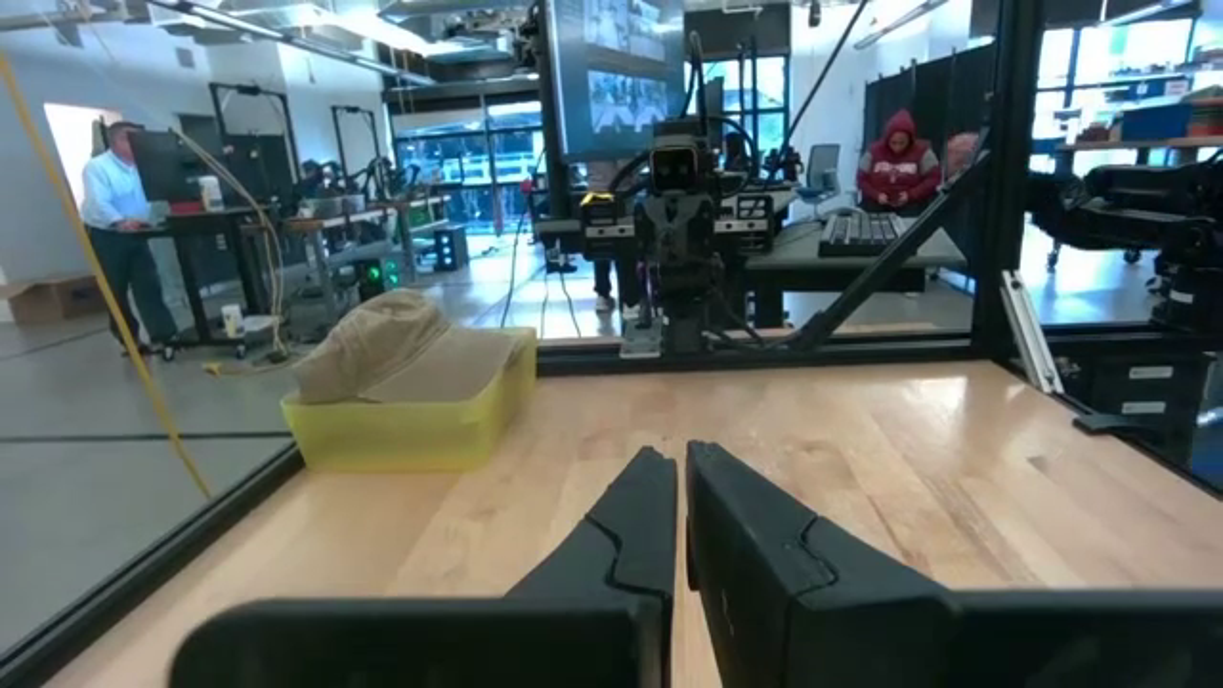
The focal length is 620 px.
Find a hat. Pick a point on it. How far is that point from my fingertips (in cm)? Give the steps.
Where the fingertips would meet: at (674, 458), depth: about 11.0 cm
Hat: at (392, 356), depth: about 57.9 cm
Forward = object depth - fingertip depth = 57.9 - 11.0 = 46.9 cm
Right of the fingertips: about -22.0 cm
Down from the fingertips: about -1.3 cm
Total distance = sqrt(forward^2 + right^2 + down^2) = sqrt(46.9^2 + (-22.0)^2 + (-1.3)^2) = 51.8 cm
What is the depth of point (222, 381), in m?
3.702
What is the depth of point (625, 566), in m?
0.063
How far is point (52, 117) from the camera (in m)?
4.229
